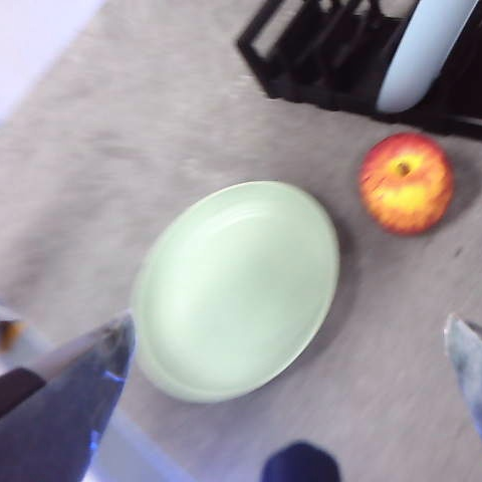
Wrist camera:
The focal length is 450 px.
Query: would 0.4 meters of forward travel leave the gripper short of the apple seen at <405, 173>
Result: no
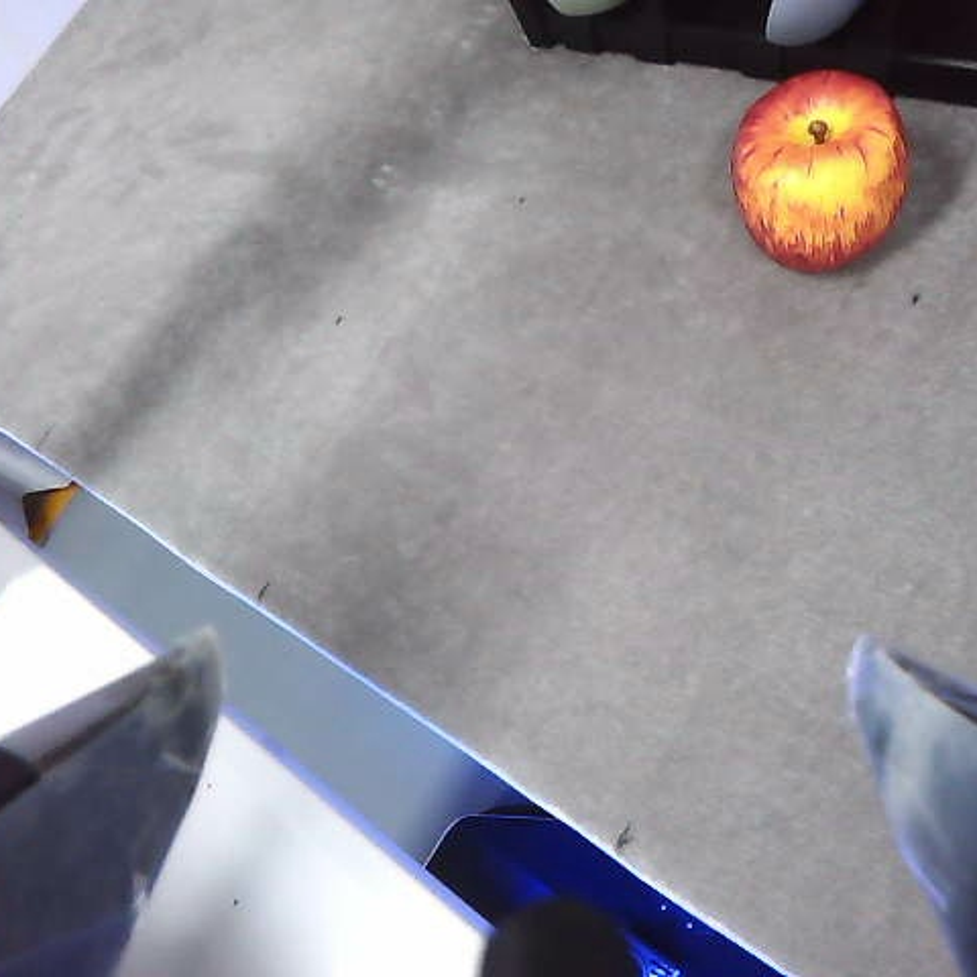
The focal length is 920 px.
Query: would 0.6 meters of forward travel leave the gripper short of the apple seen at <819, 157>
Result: no
